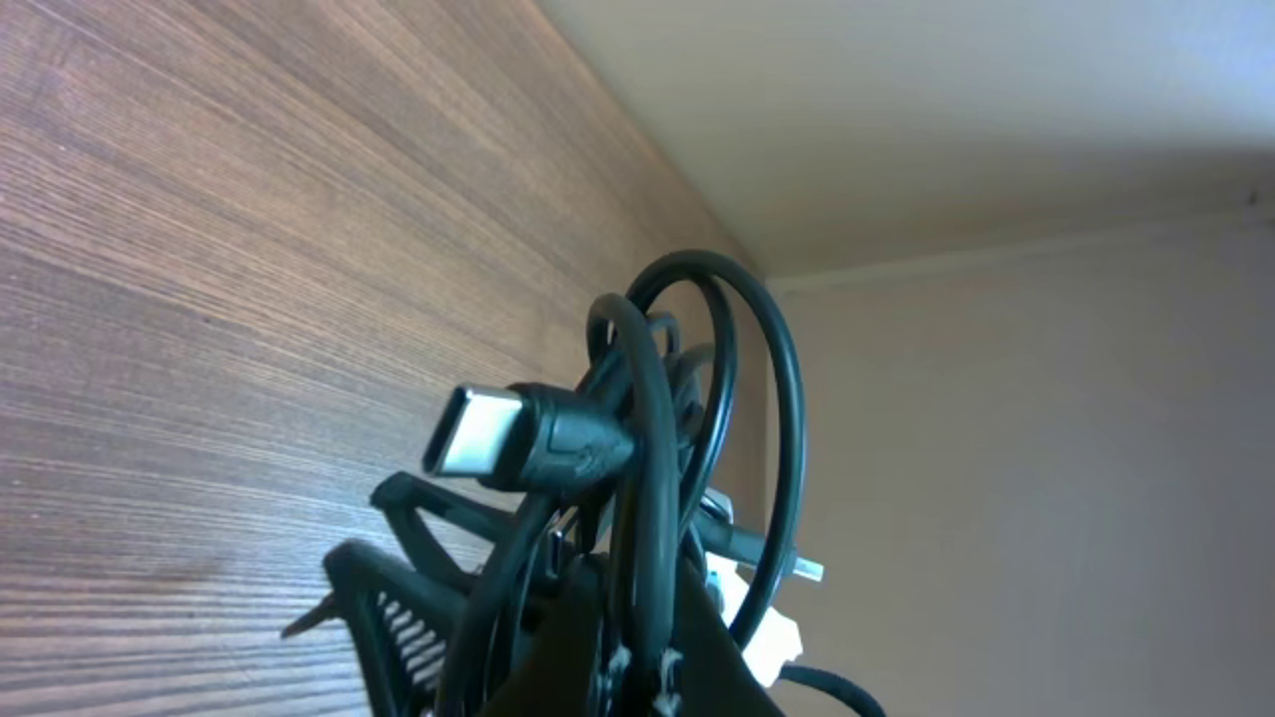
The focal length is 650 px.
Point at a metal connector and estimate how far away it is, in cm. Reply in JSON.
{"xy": [481, 415], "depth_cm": 9.0}
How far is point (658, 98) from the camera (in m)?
0.72
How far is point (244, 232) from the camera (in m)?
0.34
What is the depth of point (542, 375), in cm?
54.9
